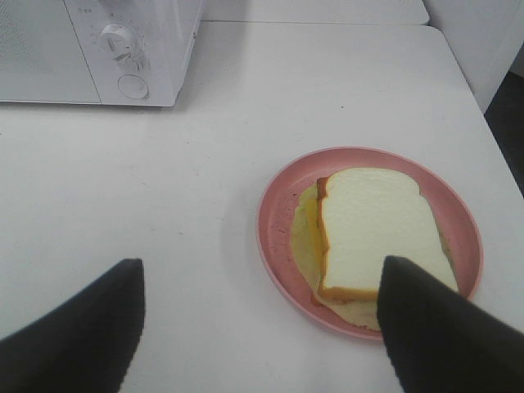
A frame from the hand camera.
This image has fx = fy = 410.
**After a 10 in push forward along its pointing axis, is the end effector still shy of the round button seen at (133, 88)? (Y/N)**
Y

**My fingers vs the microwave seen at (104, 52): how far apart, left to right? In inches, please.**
left 6.4

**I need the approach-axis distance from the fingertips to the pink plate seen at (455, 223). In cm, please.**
25.9

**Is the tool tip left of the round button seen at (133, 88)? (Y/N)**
N

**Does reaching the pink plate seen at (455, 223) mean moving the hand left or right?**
right

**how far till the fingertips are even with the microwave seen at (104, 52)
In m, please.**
0.367

